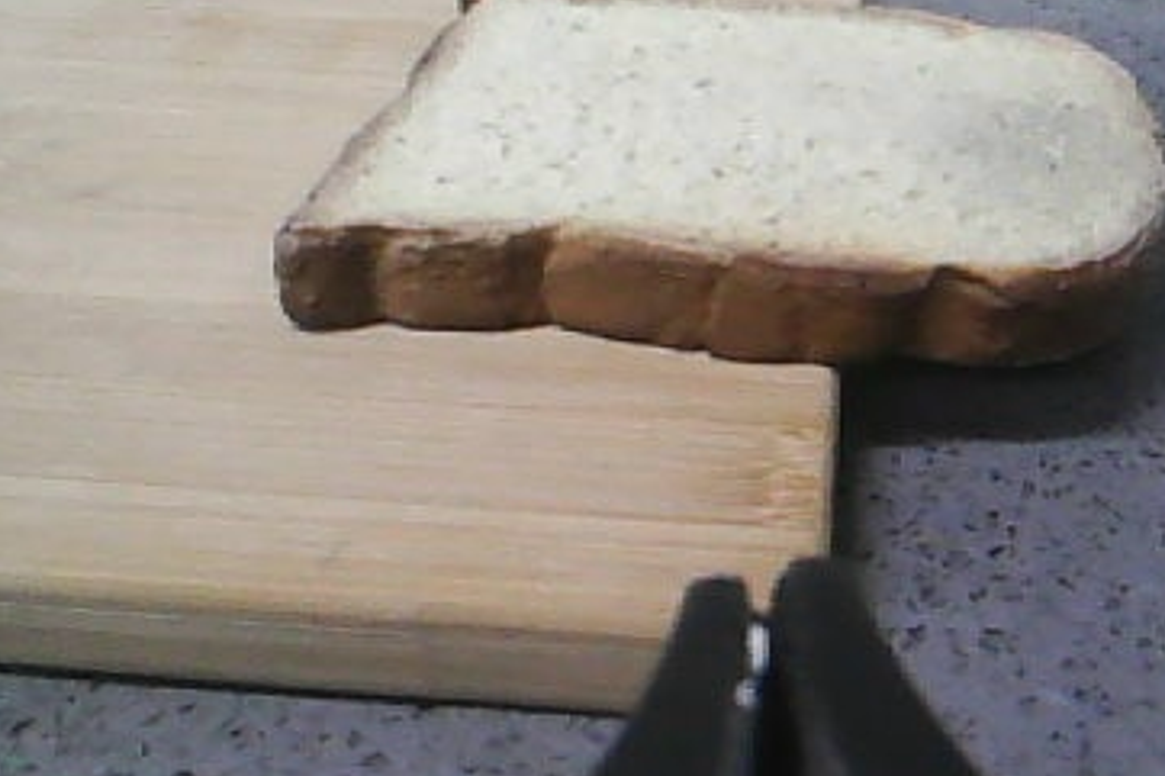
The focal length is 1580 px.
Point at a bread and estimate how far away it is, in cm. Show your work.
Pixel: (767, 181)
Endpoints: (342, 151), (1164, 208)
Apparent size = sqrt((1164 - 342)^2 + (208 - 151)^2) = 824 px
Actual size ≈ 13.6 cm
Depth = focal length * actual size / apparent size = 1580 * 13.6 / 824 = 26.1 cm
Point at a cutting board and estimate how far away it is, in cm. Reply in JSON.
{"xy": [37, 423], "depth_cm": 22.8}
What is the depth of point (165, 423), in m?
0.229
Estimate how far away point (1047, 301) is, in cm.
24.1
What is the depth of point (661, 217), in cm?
25.1
